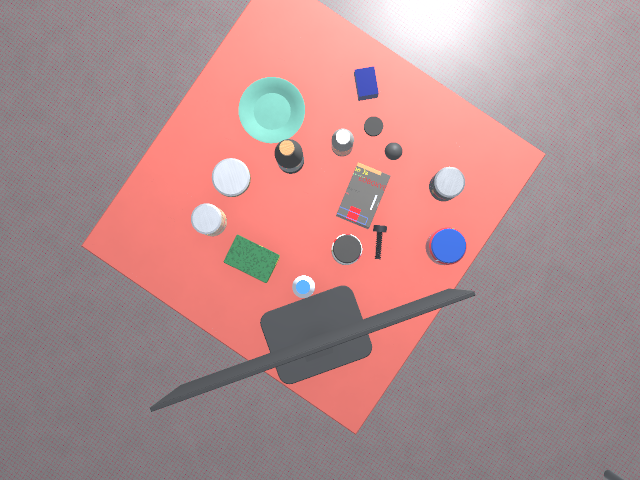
point-to-point distance point (240, 279)–the bottle at (289, 156): 1 foot
range to the plate at (271, 110): 7 feet
distance camera to the block at (366, 83): 7 feet
camera depth of the bottle at (289, 156): 7 feet
farther from lens, point (228, 166) or point (621, 235): Point (621, 235)
lens-to-point (240, 279) distance: 7 feet
